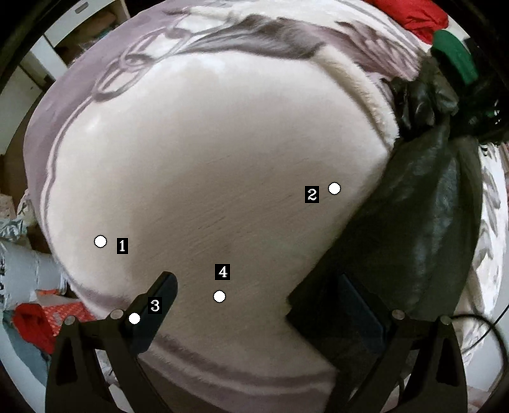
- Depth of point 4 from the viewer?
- 5.4 inches.
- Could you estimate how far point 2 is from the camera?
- 6.1 inches.
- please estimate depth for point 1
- 5.3 inches.
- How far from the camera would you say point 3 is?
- 2.5 inches.
